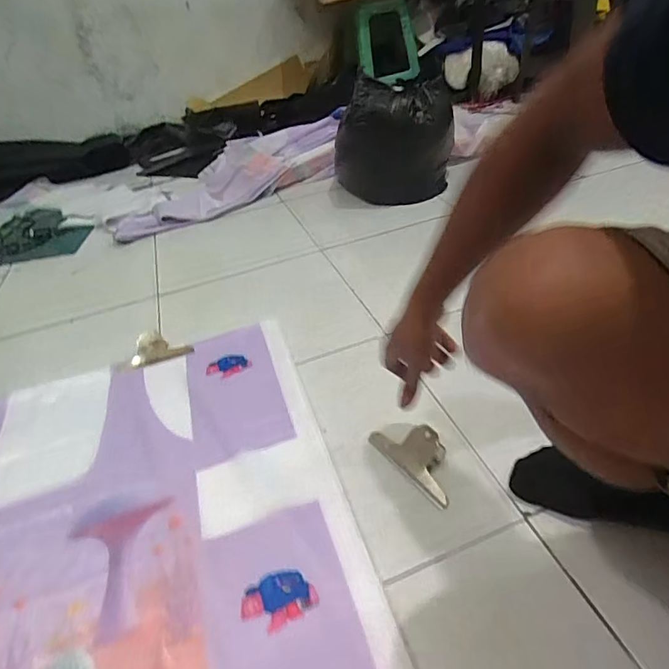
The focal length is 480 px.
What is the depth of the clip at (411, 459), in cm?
63.4
